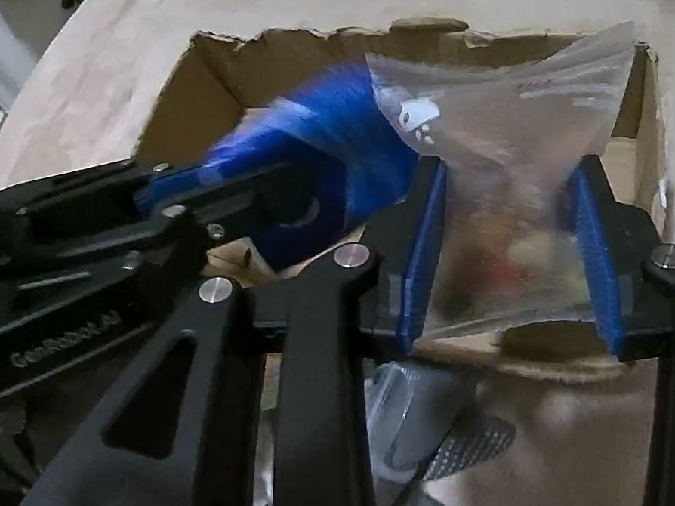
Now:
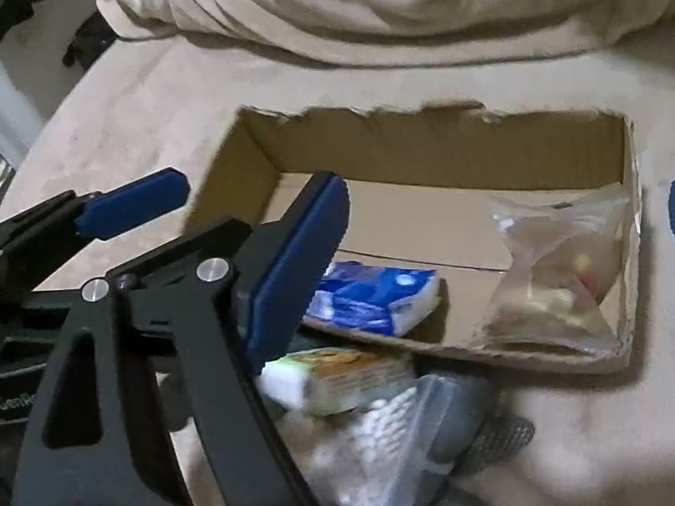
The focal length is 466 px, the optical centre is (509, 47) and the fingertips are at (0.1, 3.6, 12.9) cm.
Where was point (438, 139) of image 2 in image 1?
[413, 66]
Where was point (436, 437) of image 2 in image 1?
[395, 439]
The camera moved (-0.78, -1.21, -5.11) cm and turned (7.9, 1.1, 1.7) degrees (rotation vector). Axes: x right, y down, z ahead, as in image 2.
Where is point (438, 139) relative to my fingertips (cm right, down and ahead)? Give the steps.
In image 1: (413, 66)
Lens distortion: small
Corrected for the turn = (413, 66) rotated by (-7.9, -1.1, -1.7) degrees = (404, 134)
Parallax in x = 404 - 438 = -34 px
Pixels from centre = 404 - 509 = -105 px
Depth = (focal length * move right - pixels from centre * move ahead) / parallax = (466 * (-0.78) - (-105) * (-5.11)) / (-34) = (-363.48 - 536.55) / (-34) = -900.03 / (-34) = 26.5 cm
Right of the camera = (x - centre x) * depth / focal length = (438 - 509) * 26.5 / 466 = -4.0 cm
Down from the camera = (y - centre y) * depth / focal length = (139 - 47) * 26.5 / 466 = 5.2 cm
From the fingertips = (right, down, depth) - fingertips = (-4.0, 5.2, 26.5) - (0.1, 3.6, 12.9) = (-4.1, 1.6, 13.6) cm
If I closed now, would that point be between the fingertips? no
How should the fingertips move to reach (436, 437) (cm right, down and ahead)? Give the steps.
In image 1: (395, 439)
Lens distortion: significant, but it mostly cancels in the depth
Corrected for the turn = (395, 439) rotated by (-7.9, -1.1, -1.7) degrees = (383, 571)
Parallax in y = 571 - 437 = 134 px
Pixels from centre = 571 - 47 = 524 px
Depth = (focal length * move down - pixels from centre * move ahead) / parallax = (466 * (-1.21) - 524 * (-5.11)) / 134 = (-563.86 - (-2677.64)) / 134 = 2113.78 / 134 = 15.8 cm
Right of the camera ~ -3.4 cm
Down from the camera ~ 18.2 cm
From the fingertips = (right, down, depth) - fingertips = (-3.4, 18.2, 15.8) - (0.1, 3.6, 12.9) = (-3.5, 14.6, 2.9) cm
If I closed now, would that point be between the fingertips? no
